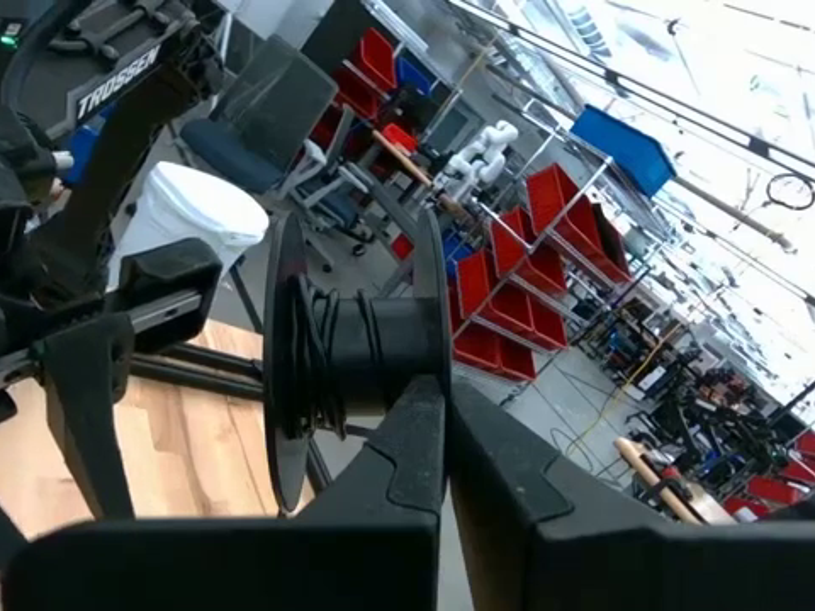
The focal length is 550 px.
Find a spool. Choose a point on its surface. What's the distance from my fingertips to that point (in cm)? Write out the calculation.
Where the fingertips would meet: pixel (446, 402), depth ≈ 10.9 cm
Spool: pixel (350, 345), depth ≈ 12.0 cm
Ahead = object depth - fingertip depth = 12.0 - 10.9 = 1.1 cm
Right of the fingertips ≈ -2.0 cm
Down from the fingertips ≈ -1.1 cm
Total distance = √(ahead² + right² + down²) = √(1.1² + (-2.0)² + (-1.1)²) = 2.5 cm
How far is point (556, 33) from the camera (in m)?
4.925
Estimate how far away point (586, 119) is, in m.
3.159
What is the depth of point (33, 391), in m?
0.589
